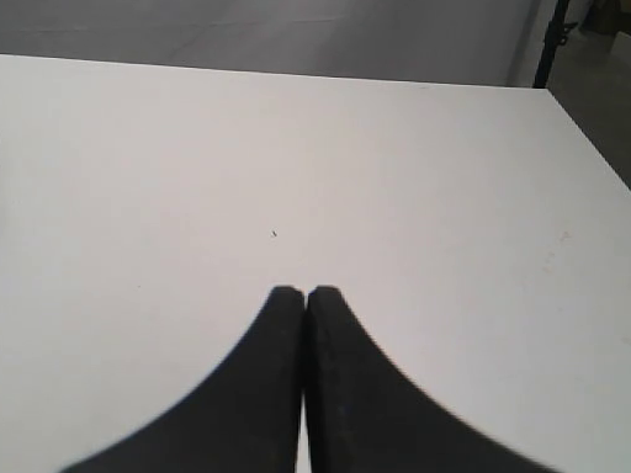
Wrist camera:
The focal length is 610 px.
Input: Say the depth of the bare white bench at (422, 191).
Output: 49.1 cm
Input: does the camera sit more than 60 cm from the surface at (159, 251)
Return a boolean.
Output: False
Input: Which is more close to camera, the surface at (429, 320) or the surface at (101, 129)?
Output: The surface at (429, 320)
